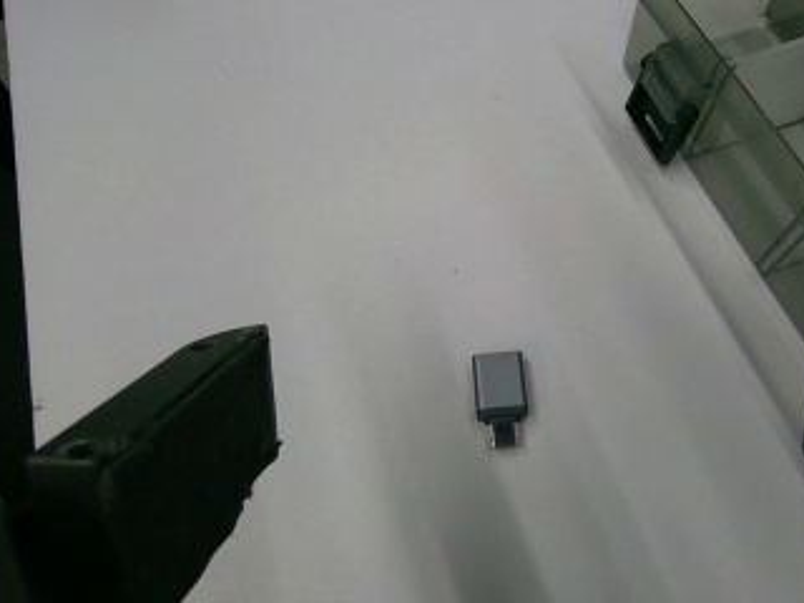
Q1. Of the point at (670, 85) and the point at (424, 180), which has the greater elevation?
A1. the point at (670, 85)

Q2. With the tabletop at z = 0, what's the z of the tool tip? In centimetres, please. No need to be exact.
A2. approx. 5 cm

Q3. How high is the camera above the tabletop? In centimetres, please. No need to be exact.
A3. approx. 16 cm

